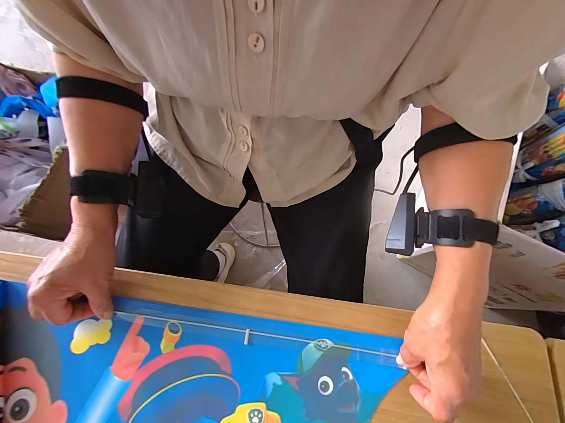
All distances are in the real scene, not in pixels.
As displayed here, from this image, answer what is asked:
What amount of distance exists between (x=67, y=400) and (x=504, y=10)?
518 millimetres

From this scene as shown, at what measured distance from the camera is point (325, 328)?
306 millimetres

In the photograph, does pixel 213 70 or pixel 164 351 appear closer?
pixel 213 70

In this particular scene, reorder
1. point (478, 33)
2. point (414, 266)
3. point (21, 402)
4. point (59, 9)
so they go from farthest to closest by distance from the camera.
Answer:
point (414, 266) > point (21, 402) > point (59, 9) > point (478, 33)

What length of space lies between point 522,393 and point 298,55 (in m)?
0.436

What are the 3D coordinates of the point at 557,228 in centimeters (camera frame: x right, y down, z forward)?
(57.8, 3.7, 51.5)

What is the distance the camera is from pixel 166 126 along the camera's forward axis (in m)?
0.319

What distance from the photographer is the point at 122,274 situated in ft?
1.055

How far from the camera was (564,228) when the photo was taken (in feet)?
1.663

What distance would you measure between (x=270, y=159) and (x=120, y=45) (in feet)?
0.555

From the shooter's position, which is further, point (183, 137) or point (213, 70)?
point (183, 137)

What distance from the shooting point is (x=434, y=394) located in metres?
0.230

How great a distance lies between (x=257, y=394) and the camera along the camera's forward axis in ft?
0.920

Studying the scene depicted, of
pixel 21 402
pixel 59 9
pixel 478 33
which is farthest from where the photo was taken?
pixel 21 402

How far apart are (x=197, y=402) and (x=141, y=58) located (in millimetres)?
347

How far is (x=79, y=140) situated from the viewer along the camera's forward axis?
0.263 meters

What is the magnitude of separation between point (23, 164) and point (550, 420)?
0.980 m

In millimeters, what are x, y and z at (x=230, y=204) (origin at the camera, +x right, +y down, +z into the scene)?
(-83, -12, 393)

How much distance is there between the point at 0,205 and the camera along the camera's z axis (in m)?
0.451

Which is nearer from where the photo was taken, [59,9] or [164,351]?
[59,9]

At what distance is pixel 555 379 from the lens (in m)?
0.296

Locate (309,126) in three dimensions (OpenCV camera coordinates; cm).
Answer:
(3.1, -9.8, 28.2)

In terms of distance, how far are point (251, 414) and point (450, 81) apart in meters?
0.377
